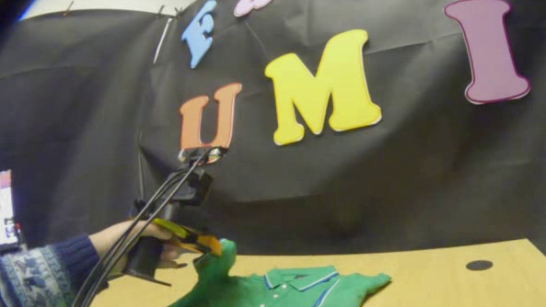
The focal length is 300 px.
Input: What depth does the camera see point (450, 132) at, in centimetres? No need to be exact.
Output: 57 centimetres
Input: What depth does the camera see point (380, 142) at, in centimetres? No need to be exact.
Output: 67 centimetres
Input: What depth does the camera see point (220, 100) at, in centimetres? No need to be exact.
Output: 107 centimetres
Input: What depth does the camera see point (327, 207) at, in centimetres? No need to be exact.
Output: 77 centimetres
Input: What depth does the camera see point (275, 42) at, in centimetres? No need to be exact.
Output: 93 centimetres
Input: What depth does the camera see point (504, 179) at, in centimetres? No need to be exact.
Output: 49 centimetres
